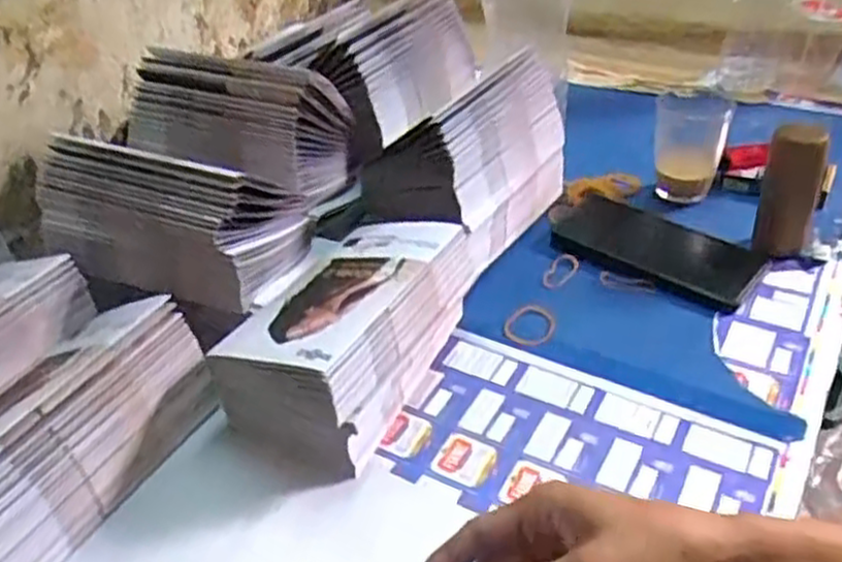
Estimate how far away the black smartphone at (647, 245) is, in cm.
66.8
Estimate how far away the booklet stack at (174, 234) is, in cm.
57.6
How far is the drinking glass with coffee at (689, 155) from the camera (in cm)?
71.7
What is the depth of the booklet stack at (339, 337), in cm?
53.3
